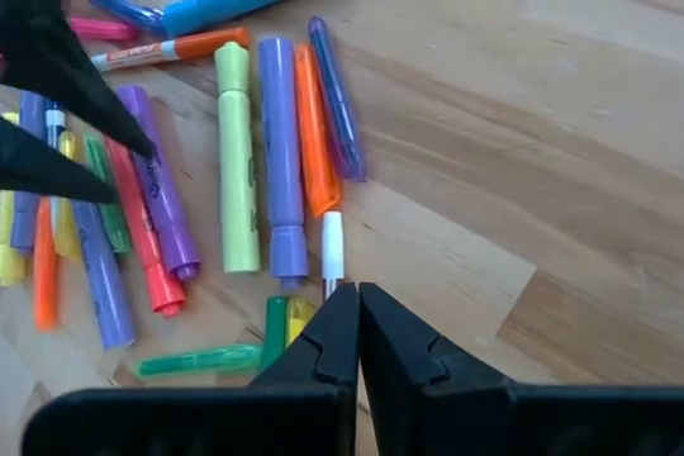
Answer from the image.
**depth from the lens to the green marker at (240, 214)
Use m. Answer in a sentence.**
The green marker at (240, 214) has a depth from the camera of 0.200 m.

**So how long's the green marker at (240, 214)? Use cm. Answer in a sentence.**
Based on the photo, the length of the green marker at (240, 214) is estimated at 11.8 cm.

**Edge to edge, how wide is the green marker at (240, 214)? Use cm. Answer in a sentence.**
The physical width of the green marker at (240, 214) comes out to 1.6 cm.

